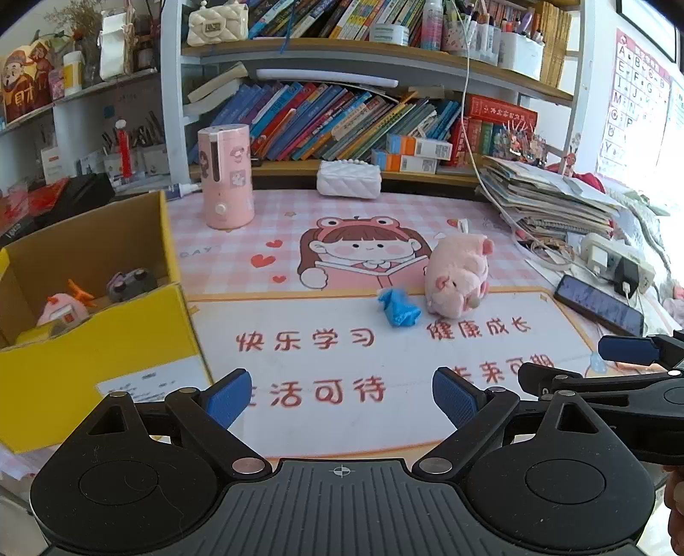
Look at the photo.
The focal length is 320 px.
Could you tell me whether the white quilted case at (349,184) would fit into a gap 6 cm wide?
no
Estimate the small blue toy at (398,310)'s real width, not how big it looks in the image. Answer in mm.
roughly 30 mm
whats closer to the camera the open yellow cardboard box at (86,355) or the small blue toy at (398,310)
the open yellow cardboard box
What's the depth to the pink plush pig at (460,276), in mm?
roughly 318 mm
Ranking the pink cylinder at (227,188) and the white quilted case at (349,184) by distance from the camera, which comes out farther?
the white quilted case
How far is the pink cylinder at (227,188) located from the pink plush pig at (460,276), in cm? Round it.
roughly 35 cm
